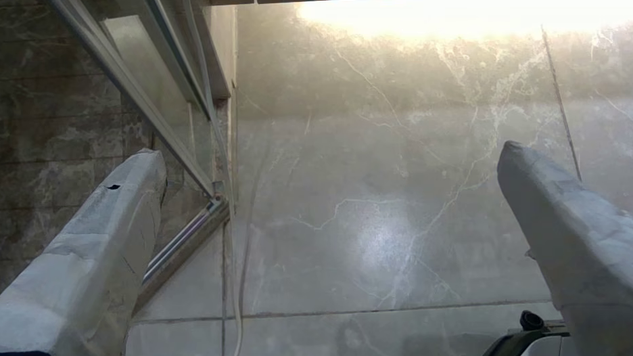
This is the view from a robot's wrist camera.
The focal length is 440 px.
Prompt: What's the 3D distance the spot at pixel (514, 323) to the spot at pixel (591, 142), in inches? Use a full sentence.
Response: A straight line from the spot at pixel (514, 323) to the spot at pixel (591, 142) would be 12.2 inches long.

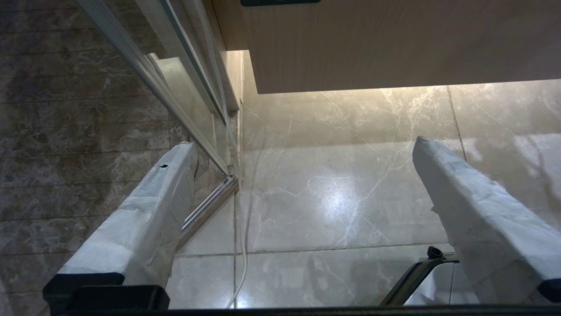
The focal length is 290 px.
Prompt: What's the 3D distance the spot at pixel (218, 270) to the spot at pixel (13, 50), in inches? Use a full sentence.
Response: A straight line from the spot at pixel (218, 270) to the spot at pixel (13, 50) would be 29.3 inches long.

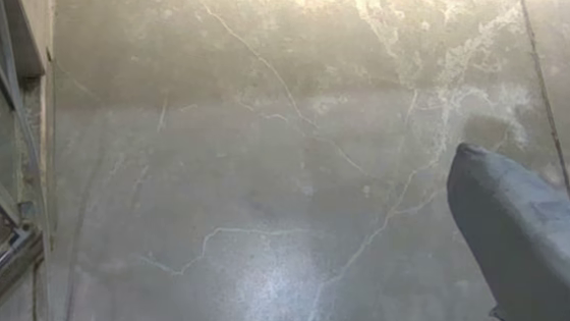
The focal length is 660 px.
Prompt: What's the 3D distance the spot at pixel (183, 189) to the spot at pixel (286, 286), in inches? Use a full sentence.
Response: A straight line from the spot at pixel (183, 189) to the spot at pixel (286, 286) would be 5.4 inches long.

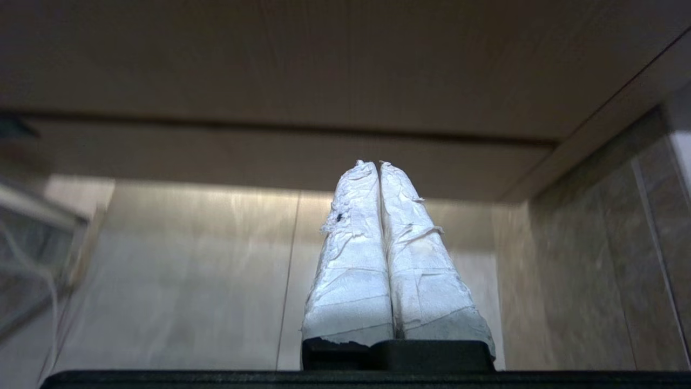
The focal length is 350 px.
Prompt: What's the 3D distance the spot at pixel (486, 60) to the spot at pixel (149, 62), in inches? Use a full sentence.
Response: A straight line from the spot at pixel (486, 60) to the spot at pixel (149, 62) would be 16.8 inches long.

